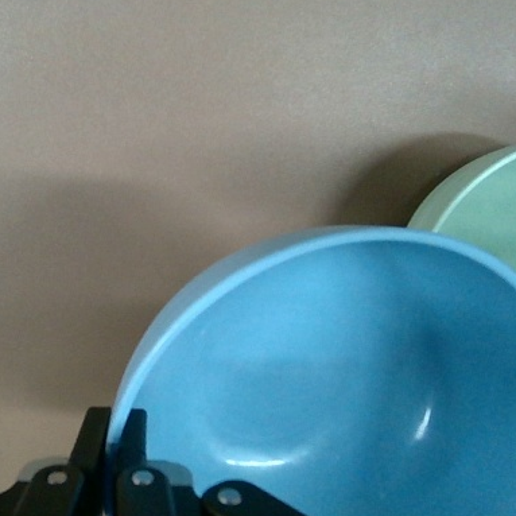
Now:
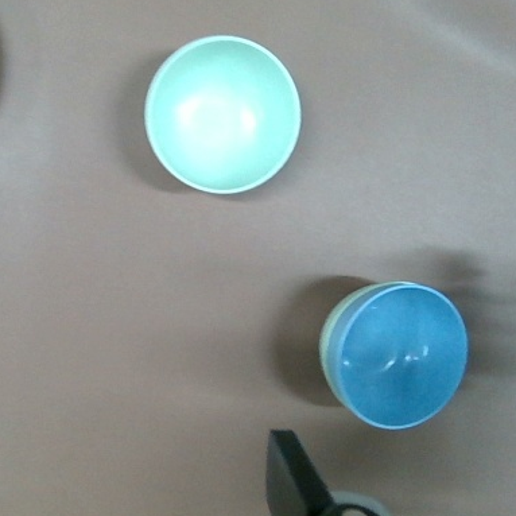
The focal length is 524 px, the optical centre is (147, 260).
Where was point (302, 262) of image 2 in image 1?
[370, 111]
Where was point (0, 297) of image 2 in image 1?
out of view
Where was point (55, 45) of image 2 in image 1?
out of view
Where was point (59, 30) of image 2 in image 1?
out of view
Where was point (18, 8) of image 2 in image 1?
out of view
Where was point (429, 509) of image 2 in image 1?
out of view
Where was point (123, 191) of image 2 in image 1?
out of view
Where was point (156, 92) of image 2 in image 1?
out of view
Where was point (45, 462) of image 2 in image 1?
out of view
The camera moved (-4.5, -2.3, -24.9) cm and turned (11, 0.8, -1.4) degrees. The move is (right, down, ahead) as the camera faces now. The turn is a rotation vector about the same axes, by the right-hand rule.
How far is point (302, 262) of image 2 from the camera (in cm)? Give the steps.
Same point in image 1: (370, 111)
Lens distortion: small
With the camera's turn undone = (370, 111) rotated by (-11, -0.8, 1.4) degrees = (356, 221)
Shift in x = 356 - 302 = 54 px
Pixels from centre = 356 - 147 = 209 px
Depth = (focal length * move right - pixels from centre * move ahead) / shift = (524 * (-4.5) - 209 * (-24.9)) / 54 = (-2358 - (-5204.1)) / 54 = 2846.1 / 54 = 52.7 cm
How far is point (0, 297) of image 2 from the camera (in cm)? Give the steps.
Same point in image 1: out of view, so can't triangulate
Depth: about 51.5 cm
